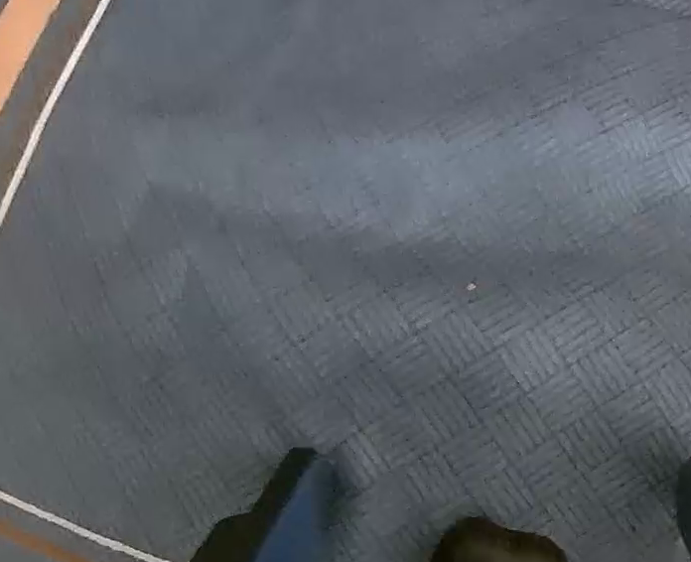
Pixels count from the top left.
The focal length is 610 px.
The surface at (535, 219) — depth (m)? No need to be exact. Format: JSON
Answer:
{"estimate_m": 0.13}
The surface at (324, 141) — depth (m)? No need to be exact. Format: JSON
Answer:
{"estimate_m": 0.14}
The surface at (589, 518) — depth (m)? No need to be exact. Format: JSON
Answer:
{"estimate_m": 0.11}
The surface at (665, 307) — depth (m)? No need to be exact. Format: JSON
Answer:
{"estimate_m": 0.12}
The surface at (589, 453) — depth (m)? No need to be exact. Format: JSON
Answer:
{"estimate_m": 0.12}
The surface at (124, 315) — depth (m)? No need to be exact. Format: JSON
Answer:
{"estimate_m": 0.14}
